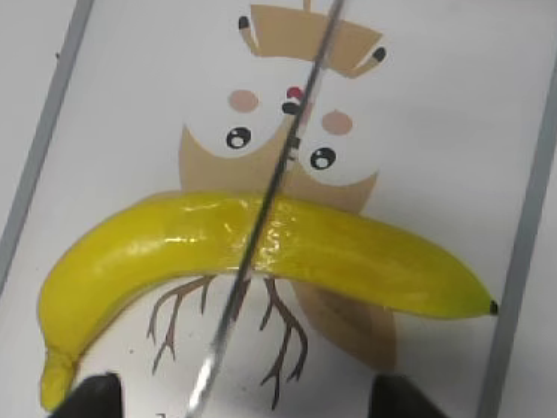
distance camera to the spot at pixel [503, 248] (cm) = 30.7
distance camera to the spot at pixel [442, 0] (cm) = 32.2
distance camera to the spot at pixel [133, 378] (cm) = 30.1
